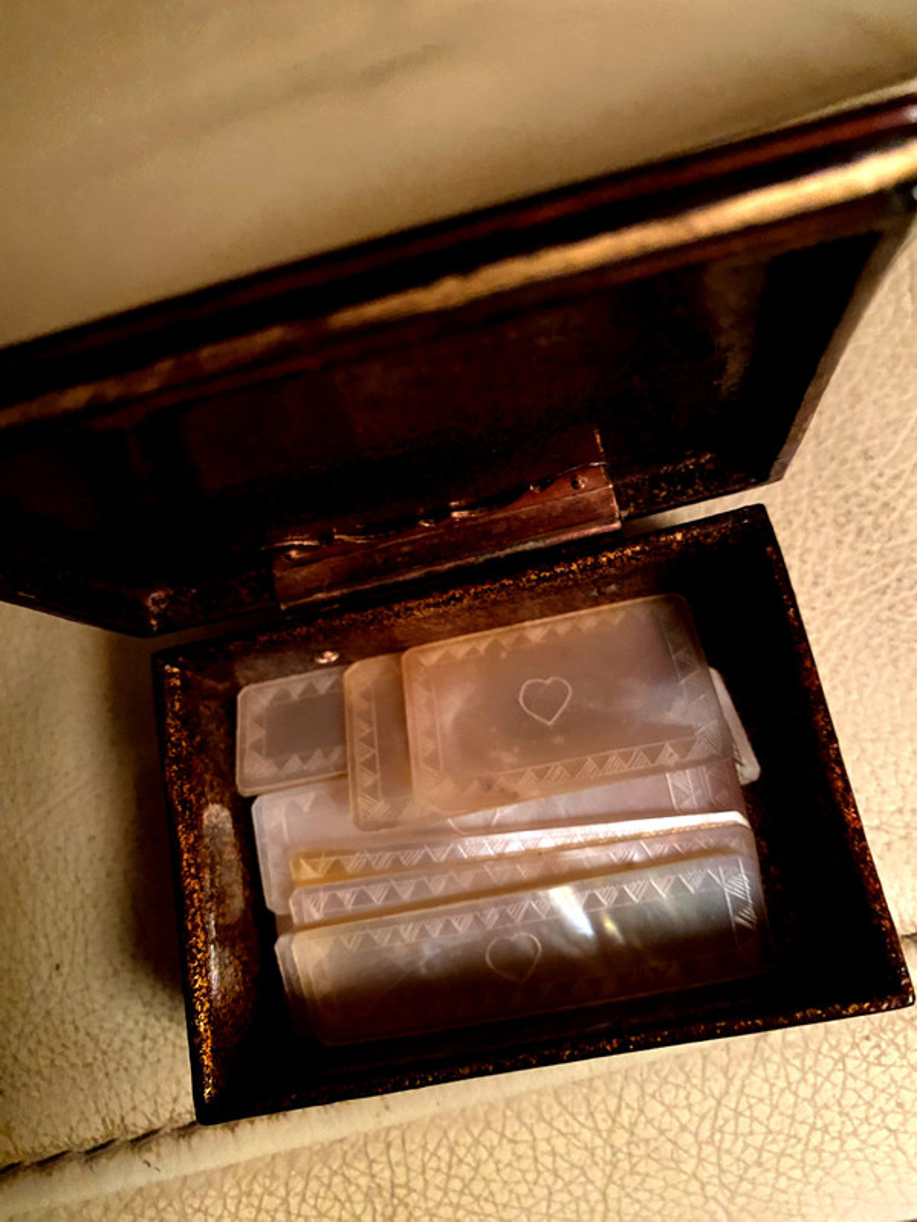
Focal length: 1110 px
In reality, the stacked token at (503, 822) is 59 millimetres wide.
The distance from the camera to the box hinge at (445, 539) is 122 millimetres.
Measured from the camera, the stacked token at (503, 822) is 134 millimetres away.
